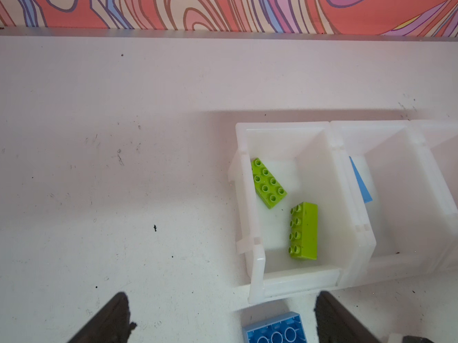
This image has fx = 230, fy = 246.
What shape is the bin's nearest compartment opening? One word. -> Rectangular
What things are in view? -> A white bin with compartments, some toy bricks, a pale surface, a strip of swirly pattern and dark gripper tips.
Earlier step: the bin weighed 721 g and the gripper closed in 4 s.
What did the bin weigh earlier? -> 721 g
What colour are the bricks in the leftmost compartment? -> Lime green
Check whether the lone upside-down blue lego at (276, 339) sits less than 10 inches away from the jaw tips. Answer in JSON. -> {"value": true}
